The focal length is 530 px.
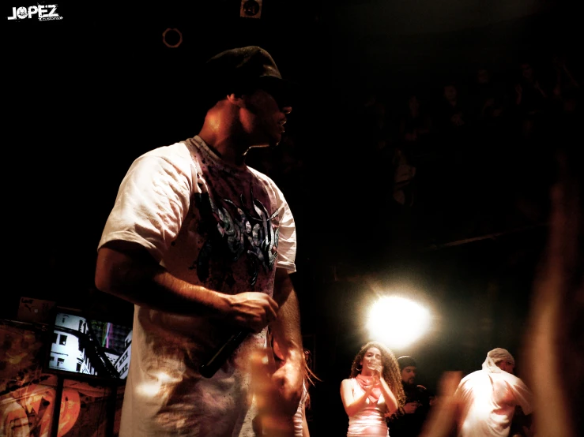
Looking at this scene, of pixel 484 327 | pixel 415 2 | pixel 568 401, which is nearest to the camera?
pixel 568 401

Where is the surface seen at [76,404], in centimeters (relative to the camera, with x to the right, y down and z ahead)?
(-261, 225, 645)

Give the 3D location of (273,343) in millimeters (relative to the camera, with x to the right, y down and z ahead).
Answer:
(-64, 419, 1788)

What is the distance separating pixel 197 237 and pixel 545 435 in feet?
19.1

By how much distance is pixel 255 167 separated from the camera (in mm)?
7430

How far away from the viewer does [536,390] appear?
243 inches

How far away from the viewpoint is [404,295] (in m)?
7.19

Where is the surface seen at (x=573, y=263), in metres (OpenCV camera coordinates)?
(3.13, 0.50, 5.95)

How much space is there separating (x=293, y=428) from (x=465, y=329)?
589cm

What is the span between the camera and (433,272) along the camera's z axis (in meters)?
7.05

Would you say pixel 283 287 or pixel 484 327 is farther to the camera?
pixel 484 327

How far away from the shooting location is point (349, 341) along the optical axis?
7.46 meters

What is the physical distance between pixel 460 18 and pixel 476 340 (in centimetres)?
509

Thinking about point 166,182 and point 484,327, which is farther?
point 484,327

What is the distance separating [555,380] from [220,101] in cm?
556

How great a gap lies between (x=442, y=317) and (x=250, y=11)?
15.1 feet

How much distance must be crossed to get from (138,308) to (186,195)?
1.10ft

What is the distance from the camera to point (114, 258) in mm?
1269

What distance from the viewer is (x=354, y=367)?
6688 mm

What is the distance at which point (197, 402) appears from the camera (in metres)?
1.34

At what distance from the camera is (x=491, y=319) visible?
672 centimetres

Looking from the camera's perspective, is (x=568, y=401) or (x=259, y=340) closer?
(x=259, y=340)

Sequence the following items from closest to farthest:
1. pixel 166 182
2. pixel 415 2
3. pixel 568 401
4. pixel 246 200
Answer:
pixel 166 182 < pixel 246 200 < pixel 568 401 < pixel 415 2
